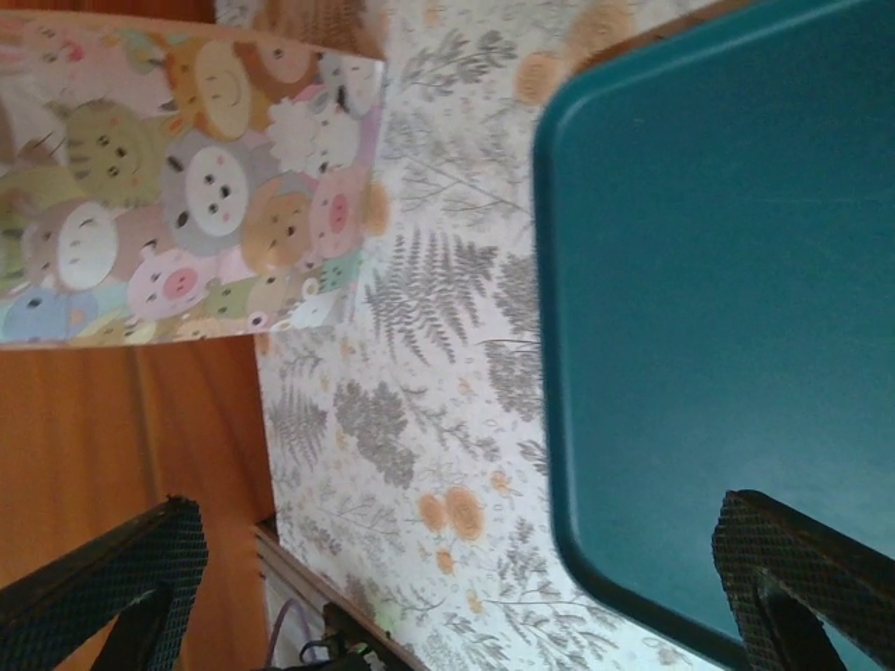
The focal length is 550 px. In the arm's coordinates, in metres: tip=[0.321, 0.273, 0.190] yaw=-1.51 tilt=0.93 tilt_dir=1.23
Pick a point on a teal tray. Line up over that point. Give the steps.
Teal tray: at (727, 280)
Spot straight below the gripper: (815, 376)
Error right in the image ≈ -0.034 m
Error up in the image ≈ 0.035 m
Image right, in the arm's axes = (cos(yaw), sin(yaw)) = (cos(-1.51), sin(-1.51)) = (0.061, -0.998)
Image up, in the arm's axes = (-sin(yaw), cos(yaw)) = (0.998, 0.061)
Move = error right × image right + error up × image up = -0.034 × (0.061, -0.998) + 0.035 × (0.998, 0.061) = (0.033, 0.036) m
New position = tip + move = (0.321, 0.273) + (0.033, 0.036) = (0.354, 0.309) m
Distance to move = √(0.033² + 0.036²) = 0.049 m
Lined up already (within 0.02 m)? 0.049 ≥ 0.02, so no
